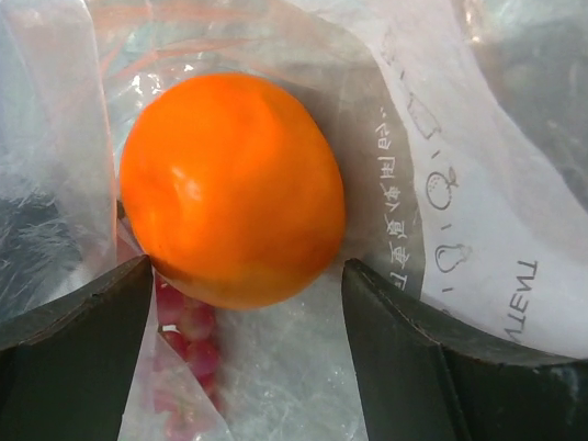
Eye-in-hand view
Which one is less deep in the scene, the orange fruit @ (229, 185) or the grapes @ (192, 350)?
The orange fruit.

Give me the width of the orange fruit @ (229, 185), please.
70 millimeters.

